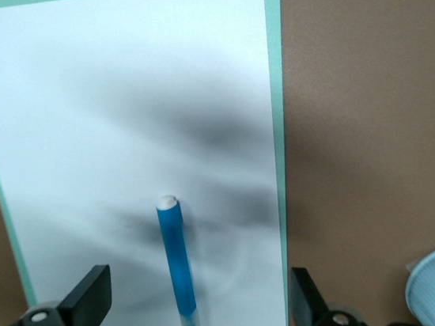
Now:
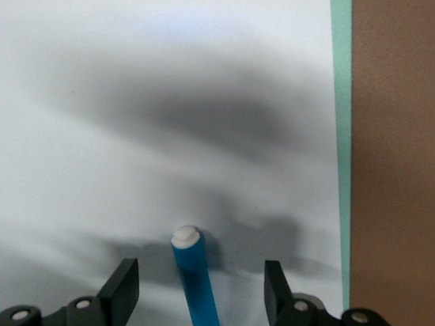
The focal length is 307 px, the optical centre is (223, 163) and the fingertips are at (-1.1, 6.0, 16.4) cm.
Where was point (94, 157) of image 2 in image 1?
[104, 144]
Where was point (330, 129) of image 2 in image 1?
[268, 121]
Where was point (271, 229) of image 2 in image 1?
[229, 199]
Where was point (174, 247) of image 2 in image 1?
[158, 209]
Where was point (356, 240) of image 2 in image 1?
[290, 201]
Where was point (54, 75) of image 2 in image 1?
[80, 85]
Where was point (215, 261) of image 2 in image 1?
[187, 222]
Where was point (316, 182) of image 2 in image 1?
[260, 160]
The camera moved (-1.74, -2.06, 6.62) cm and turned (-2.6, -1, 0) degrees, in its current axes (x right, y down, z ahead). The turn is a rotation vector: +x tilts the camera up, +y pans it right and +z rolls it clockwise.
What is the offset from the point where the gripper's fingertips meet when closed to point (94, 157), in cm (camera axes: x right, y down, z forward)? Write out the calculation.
Match in image 1: (104, 144)
Lens distortion: small
Corrected for the turn = (104, 144) rotated by (2.6, 1, 0) degrees = (110, 130)
Shift in y = 130 - 157 = -27 px
Pixels from centre = 130 - 163 = -33 px
Depth = (focal length × move down - pixels from centre × move ahead) / shift = (307 × (-2.06) - (-33) × 6.62) / (-27) = (-632.42 - (-218.46)) / (-27) = -413.96 / (-27) = 15.3 cm
Right of the camera = (x - centre x) × depth / focal length = (94 - 223) × 15.3 / 307 = -6.4 cm
Down from the camera = (y - centre y) × depth / focal length = (157 - 163) × 15.3 / 307 = -0.3 cm
From the fingertips = (right, down, depth) - fingertips = (-6.4, -0.3, 15.3) - (-1.1, 6.0, 16.4) = (-5.3, -6.3, -1.1) cm
Between the fingers? no
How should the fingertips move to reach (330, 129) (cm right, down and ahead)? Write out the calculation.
Match in image 1: (268, 121)
Lens distortion: small
Corrected for the turn = (268, 121) rotated by (2.6, 1, 0) degrees = (274, 107)
Shift in x = 274 - 330 = -56 px
Pixels from centre = 274 - 223 = 51 px
Depth = (focal length × move right - pixels from centre × move ahead) / shift = (307 × (-1.74) - 51 × 6.62) / (-56) = (-534.18 - 337.62) / (-56) = -871.8 / (-56) = 15.6 cm
Right of the camera = (x - centre x) × depth / focal length = (330 - 223) × 15.6 / 307 = 5.4 cm
Down from the camera = (y - centre y) × depth / focal length = (129 - 163) × 15.6 / 307 = -1.7 cm
From the fingertips = (right, down, depth) - fingertips = (5.4, -1.7, 15.6) - (-1.1, 6.0, 16.4) = (6.5, -7.7, -0.8) cm
Between the fingers? no
